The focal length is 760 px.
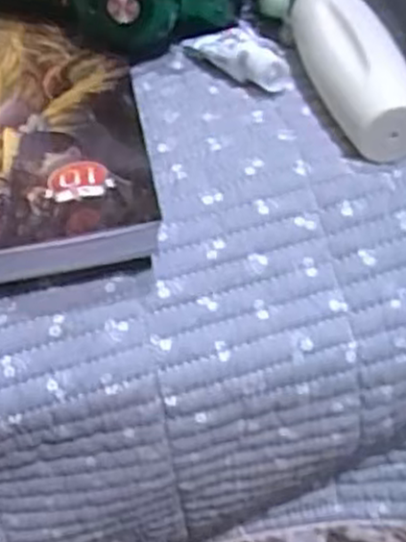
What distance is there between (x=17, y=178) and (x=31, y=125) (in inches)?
1.36

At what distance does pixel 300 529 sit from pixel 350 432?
0.268 feet

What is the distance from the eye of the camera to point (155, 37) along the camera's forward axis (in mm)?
311

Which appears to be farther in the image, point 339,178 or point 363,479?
point 363,479

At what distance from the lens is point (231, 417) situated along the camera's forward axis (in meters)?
0.241

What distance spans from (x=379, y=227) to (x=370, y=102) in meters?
0.041

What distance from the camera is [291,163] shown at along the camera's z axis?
257mm

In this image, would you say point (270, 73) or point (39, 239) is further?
point (270, 73)

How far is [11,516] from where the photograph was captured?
10.38 inches

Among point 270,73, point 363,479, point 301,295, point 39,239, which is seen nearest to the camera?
point 39,239

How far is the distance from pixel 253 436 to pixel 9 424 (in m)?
0.079

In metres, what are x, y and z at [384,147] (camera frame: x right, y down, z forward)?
(0.061, -0.041, 0.254)

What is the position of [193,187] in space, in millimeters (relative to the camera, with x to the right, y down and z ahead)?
(-3, -28, 253)

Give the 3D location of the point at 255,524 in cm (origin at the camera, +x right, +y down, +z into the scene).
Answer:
(2.2, 10.6, 31.8)

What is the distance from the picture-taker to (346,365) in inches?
9.44

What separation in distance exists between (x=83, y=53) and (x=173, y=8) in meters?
0.041

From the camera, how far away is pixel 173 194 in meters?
0.251

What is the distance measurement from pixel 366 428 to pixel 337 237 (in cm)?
6.6

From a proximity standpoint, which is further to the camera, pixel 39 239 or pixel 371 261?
pixel 371 261

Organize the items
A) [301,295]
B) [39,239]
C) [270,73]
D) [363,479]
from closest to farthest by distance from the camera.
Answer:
1. [39,239]
2. [301,295]
3. [270,73]
4. [363,479]

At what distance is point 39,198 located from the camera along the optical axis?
9.21 inches

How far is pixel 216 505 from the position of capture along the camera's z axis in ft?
0.912

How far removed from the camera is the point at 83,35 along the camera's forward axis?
0.316 metres
